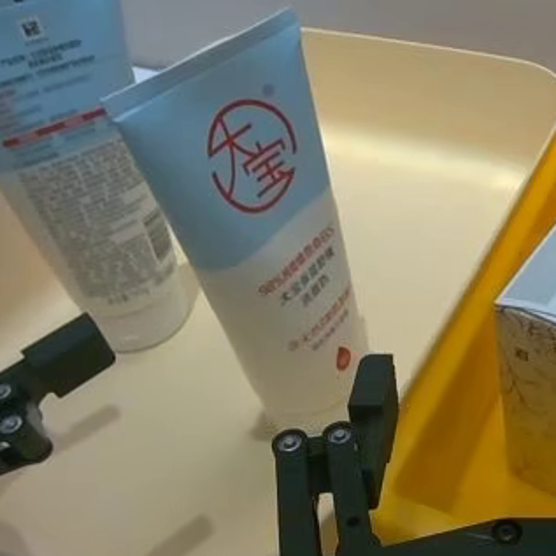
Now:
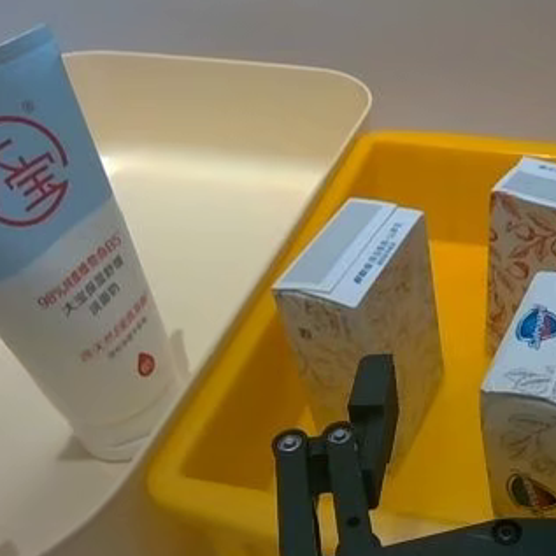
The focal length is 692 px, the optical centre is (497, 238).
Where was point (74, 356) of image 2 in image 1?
[282, 346]
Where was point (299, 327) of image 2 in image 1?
[515, 346]
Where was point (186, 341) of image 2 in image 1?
[368, 330]
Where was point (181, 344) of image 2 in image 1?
[363, 334]
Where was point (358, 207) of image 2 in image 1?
out of view
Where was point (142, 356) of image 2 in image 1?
[341, 350]
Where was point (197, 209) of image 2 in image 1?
[378, 193]
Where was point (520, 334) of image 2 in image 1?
out of view
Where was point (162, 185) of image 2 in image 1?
[344, 165]
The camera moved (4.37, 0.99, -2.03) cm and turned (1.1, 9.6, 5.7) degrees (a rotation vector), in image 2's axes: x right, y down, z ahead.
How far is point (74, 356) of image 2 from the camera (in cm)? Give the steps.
Same point in image 1: (282, 346)
Lens distortion: too large to triangulate
Depth ≈ 26.1 cm
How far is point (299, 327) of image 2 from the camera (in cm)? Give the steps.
Same point in image 1: (515, 346)
Lens distortion: small
Corrected for the turn = (515, 346) rotated by (-1.1, -9.6, -5.7) degrees = (410, 364)
Disparity in x = 410 - 299 = 111 px
Pixels from centre = 410 - 497 = -87 px
Depth = (focal length × move right - pixels from centre × move ahead) / disparity = (692 × 4.37 - (-87) × (-2.03)) / 111 = (3024.04 - 176.61) / 111 = 2847.43 / 111 = 25.7 cm
